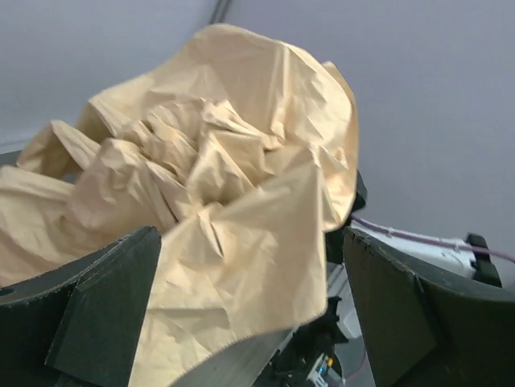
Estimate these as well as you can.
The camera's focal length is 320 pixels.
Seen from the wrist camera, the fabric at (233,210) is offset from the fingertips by 1.7 centimeters left.
